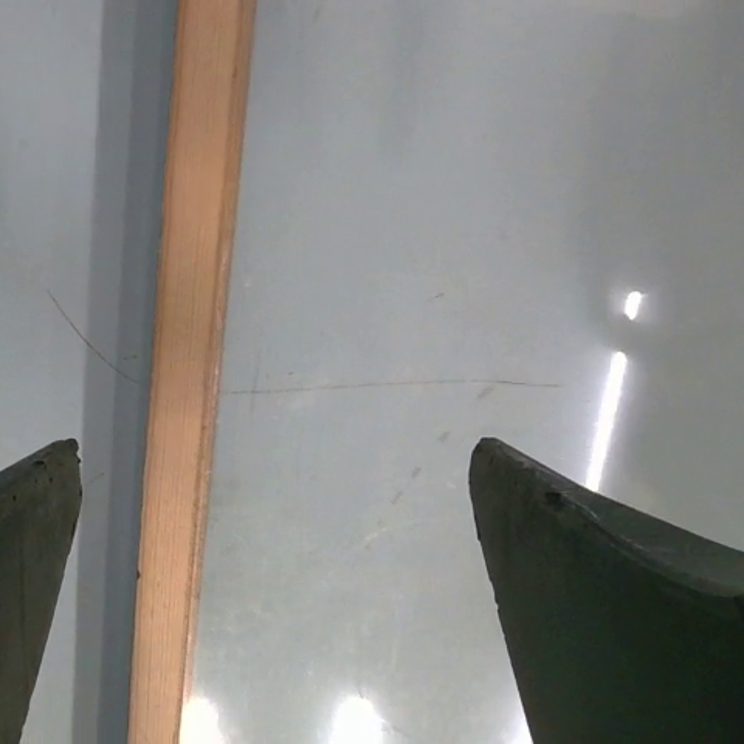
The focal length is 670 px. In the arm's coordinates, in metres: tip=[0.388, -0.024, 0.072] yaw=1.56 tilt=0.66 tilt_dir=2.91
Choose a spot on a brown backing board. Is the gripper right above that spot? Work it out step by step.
Brown backing board: pixel (186, 298)
Where the gripper would land: (243, 392)
Offset right in the picture ≈ -0.016 m
Offset up in the picture ≈ 0.031 m
Picture right, in the arm's axes = (cos(yaw), sin(yaw)) = (cos(1.56), sin(1.56)) = (0.011, 1.000)
Picture up, in the arm's axes = (-sin(yaw), cos(yaw)) = (-1.000, 0.011)
Move = offset right × picture right + offset up × picture up = -0.016 × (0.011, 1.000) + 0.031 × (-1.000, 0.011) = (-0.031, -0.016) m
Goal = tip + move = (0.388, -0.024) + (-0.031, -0.016) = (0.357, -0.040) m
Length of the move = √((-0.031)² + (-0.016)²) = 0.035 m
Lined up (within 0.02 m)? 0.035 ≥ 0.02, so no
